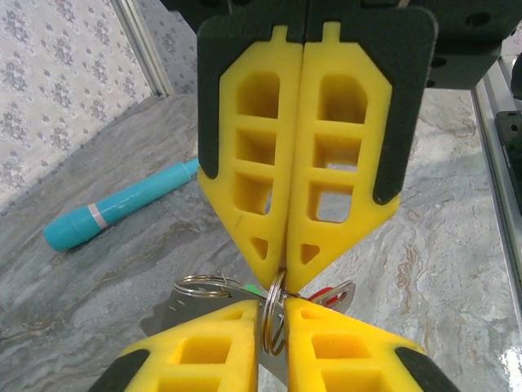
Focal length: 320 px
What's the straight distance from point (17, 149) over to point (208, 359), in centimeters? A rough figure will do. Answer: 67 cm.
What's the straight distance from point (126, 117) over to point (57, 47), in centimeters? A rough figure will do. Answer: 18 cm.
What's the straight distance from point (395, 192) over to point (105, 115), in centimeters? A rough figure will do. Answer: 79 cm.
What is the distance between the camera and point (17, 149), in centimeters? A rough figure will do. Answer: 57 cm.
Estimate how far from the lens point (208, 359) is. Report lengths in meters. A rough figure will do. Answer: 0.07 m.
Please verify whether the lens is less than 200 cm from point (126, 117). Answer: Yes.
